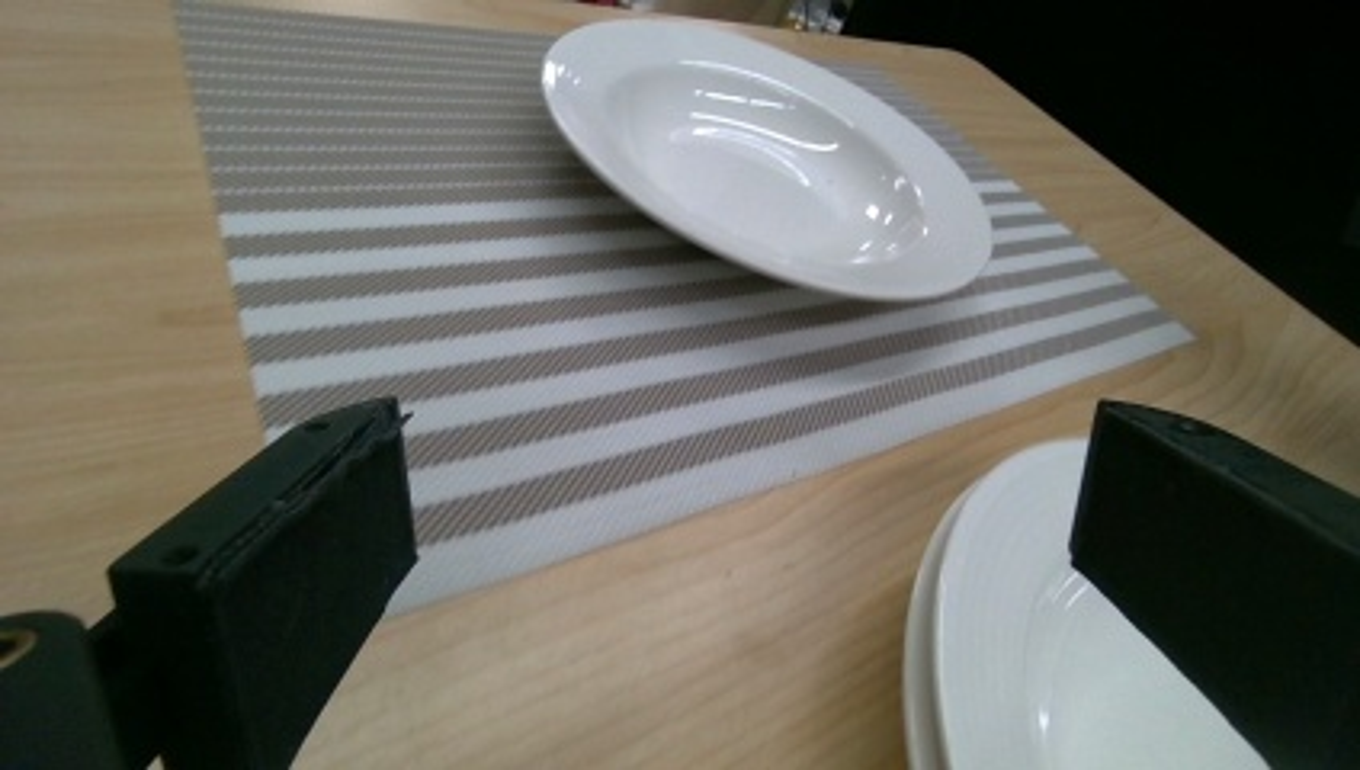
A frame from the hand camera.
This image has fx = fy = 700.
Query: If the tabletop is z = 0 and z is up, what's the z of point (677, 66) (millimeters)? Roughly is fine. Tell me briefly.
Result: Its height is 27 millimetres.
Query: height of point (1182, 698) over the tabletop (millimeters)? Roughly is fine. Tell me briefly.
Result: Its height is 24 millimetres.
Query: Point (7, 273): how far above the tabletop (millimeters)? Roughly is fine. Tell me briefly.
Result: It's 0 millimetres up.
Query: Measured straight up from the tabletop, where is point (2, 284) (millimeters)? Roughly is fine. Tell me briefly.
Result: Its height is 0 millimetres.
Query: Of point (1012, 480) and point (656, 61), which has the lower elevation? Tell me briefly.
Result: It's point (656, 61).
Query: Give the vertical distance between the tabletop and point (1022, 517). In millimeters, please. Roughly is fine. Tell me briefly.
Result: Its height is 50 millimetres.
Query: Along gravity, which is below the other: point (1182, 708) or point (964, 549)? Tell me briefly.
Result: Point (1182, 708) is lower.
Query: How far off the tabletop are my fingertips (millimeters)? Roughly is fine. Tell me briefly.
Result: The tips are 84 millimetres up.
